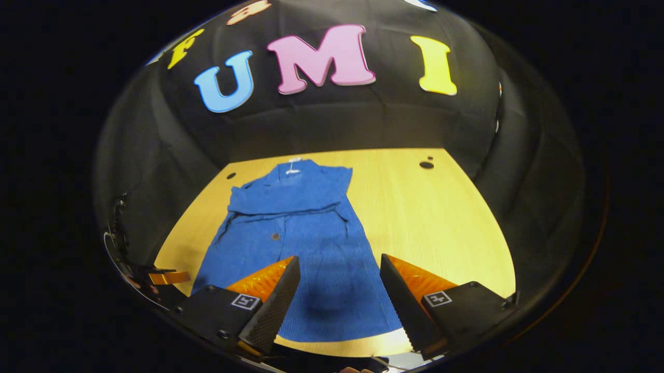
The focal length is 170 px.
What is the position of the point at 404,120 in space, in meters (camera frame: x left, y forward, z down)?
(-0.279, 0.550, -0.311)

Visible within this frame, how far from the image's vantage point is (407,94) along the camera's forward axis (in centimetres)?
45.9

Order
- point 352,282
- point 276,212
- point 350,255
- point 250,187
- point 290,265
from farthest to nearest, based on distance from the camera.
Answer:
point 250,187, point 276,212, point 350,255, point 352,282, point 290,265

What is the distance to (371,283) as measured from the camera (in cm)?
25.0

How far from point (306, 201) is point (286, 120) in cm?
40.8

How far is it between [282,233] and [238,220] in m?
0.145

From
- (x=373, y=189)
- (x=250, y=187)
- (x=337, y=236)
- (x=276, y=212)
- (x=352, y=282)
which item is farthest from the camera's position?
(x=250, y=187)

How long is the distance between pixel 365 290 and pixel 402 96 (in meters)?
0.665

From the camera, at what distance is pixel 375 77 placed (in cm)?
43.1

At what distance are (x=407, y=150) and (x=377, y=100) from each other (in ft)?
0.942

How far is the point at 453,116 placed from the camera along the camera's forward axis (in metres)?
0.485

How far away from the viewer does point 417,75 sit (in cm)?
39.1

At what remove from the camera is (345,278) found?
0.870 ft

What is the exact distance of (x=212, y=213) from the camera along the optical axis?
0.476 m

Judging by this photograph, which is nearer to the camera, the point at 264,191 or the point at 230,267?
the point at 230,267

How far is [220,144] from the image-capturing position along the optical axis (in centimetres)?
68.9

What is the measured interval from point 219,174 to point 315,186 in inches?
23.85

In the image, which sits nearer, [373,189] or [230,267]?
[230,267]

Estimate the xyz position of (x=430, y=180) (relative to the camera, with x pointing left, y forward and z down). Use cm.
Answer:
(-31.7, 47.3, -3.7)

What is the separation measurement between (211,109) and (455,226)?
39.85 inches

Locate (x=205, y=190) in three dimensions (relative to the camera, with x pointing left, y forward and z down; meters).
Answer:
(0.621, 0.624, -0.001)

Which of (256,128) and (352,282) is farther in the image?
(256,128)

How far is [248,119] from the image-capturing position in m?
0.587
